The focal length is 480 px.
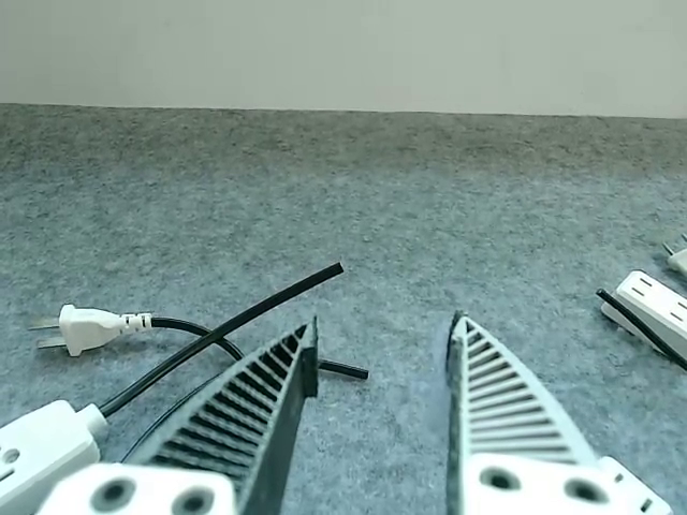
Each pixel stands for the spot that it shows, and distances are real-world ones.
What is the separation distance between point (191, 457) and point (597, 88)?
0.506 m

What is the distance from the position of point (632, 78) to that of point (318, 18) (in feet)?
0.994

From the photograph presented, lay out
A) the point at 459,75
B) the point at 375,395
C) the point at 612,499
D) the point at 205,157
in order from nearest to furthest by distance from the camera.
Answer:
the point at 612,499
the point at 375,395
the point at 205,157
the point at 459,75

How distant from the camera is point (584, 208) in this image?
14.42 inches

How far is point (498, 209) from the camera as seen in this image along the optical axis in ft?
1.166

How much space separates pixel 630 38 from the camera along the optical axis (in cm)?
43.6

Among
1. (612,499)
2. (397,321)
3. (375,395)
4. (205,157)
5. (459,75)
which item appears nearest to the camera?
(612,499)

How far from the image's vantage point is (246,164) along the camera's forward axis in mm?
371

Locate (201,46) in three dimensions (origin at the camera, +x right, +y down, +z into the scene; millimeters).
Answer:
(-117, -174, 399)

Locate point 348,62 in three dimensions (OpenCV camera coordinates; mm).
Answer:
(4, -170, 421)

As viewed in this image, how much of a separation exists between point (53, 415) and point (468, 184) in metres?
0.306

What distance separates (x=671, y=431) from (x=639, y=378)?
3.1 centimetres

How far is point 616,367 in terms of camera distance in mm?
259

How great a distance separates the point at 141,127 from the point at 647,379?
39.3 centimetres

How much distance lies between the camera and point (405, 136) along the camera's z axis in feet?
1.391

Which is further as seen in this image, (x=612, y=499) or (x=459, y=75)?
(x=459, y=75)

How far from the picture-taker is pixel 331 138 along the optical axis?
410mm

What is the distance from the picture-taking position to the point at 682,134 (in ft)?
1.561

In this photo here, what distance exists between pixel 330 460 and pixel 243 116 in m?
0.314

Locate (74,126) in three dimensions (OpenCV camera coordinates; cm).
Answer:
(-21.5, -10.7, 39.0)

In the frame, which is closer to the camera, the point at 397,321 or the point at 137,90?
the point at 397,321

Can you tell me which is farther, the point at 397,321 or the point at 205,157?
the point at 205,157

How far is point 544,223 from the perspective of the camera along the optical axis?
0.348 meters
